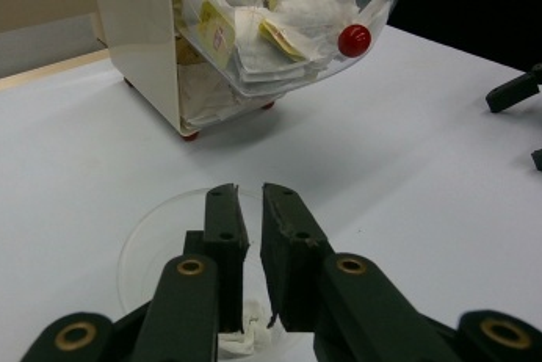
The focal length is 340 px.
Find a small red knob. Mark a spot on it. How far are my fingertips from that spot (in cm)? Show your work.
Where the fingertips would meet: at (251, 210), depth ≈ 11.4 cm
Small red knob: at (354, 38), depth ≈ 18.5 cm
Ahead = object depth - fingertip depth = 18.5 - 11.4 = 7.1 cm
Right of the fingertips ≈ 6.3 cm
Down from the fingertips ≈ -8.9 cm
Straight-line distance = √(ahead² + right² + down²) = √(7.1² + 6.3² + (-8.9)²) = 13.0 cm
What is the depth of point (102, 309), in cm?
20.3
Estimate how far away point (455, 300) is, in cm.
20.7
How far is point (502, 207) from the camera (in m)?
0.260
